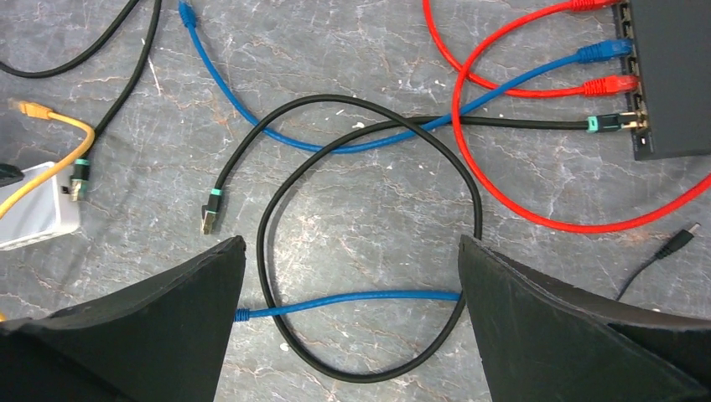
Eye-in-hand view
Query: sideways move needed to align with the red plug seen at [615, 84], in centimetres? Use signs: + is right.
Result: 19.6
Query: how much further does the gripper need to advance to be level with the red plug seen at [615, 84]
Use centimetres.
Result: 15.7
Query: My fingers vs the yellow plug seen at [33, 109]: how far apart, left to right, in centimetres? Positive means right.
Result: -34.1
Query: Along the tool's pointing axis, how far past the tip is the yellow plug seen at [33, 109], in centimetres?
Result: 23.7
